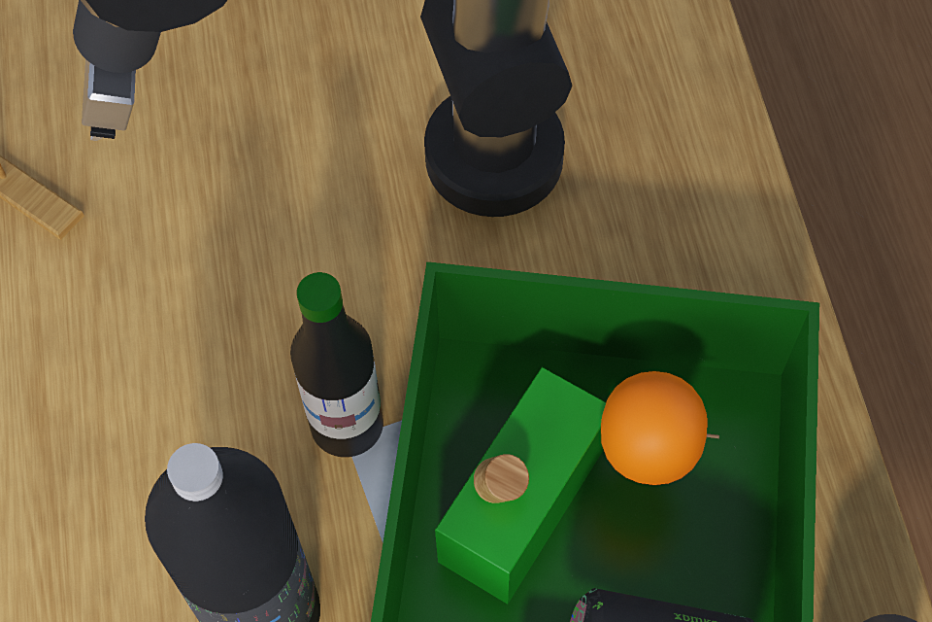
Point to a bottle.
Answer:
(229, 538)

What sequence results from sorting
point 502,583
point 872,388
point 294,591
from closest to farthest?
point 294,591 → point 502,583 → point 872,388

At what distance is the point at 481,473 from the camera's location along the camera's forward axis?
3.537 ft

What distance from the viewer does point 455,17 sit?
3.733ft

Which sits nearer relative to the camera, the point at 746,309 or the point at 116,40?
the point at 116,40

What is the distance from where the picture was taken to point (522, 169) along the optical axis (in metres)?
1.28

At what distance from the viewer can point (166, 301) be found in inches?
49.99

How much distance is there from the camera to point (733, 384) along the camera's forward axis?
1226 millimetres

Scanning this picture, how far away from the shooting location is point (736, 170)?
52.06 inches

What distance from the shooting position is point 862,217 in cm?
222.9

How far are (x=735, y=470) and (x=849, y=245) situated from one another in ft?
3.60

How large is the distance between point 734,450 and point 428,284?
0.934ft

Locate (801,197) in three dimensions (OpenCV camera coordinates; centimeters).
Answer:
(50.5, -17.0, 224.5)

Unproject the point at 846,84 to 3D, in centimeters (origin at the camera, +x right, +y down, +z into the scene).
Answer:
(59.5, -35.5, 233.8)

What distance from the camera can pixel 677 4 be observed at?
1406 mm

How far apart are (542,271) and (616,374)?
0.377 feet

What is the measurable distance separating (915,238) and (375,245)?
3.884 ft

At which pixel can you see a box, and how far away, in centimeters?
(555, 473), 110.7 centimeters

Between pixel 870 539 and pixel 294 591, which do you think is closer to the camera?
pixel 294 591
